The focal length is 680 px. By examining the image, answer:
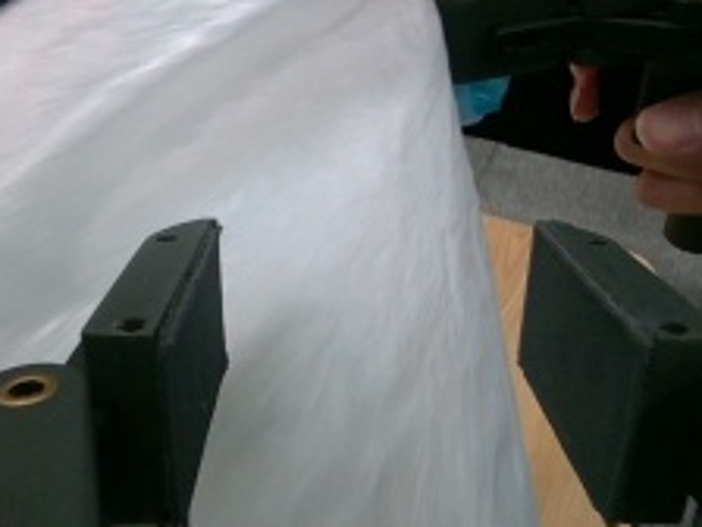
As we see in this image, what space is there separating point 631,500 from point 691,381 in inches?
0.68

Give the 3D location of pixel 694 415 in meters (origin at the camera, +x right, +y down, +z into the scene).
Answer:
(0.041, 0.018, 0.081)

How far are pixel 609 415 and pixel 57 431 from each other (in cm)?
6.6

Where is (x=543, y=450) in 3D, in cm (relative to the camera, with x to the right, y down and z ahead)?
(11.3, 11.0, 39.6)

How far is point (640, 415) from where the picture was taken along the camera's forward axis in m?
0.082

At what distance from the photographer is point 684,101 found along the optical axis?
205 millimetres

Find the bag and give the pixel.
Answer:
(299,233)

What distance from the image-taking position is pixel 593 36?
18.9cm

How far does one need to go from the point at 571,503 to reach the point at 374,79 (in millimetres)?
285

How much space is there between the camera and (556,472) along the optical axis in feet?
1.269

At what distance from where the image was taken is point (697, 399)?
0.264ft

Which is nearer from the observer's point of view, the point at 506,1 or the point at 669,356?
the point at 669,356

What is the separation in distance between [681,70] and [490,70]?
0.172ft

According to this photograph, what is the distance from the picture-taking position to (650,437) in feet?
0.269

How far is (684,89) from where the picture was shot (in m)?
0.211

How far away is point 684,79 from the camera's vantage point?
0.209m
